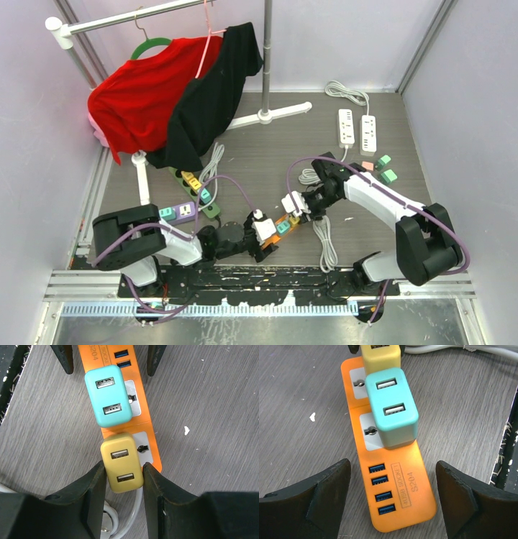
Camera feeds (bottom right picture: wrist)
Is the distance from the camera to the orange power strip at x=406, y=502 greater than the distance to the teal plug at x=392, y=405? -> Yes.
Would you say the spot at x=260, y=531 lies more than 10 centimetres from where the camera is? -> No.
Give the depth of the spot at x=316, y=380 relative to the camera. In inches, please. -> Somewhere near 8.2 inches.
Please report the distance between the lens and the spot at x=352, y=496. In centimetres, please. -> Approximately 16.3 centimetres.
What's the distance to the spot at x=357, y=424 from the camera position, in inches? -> 5.7 inches.
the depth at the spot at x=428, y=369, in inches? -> It's about 7.7 inches away.
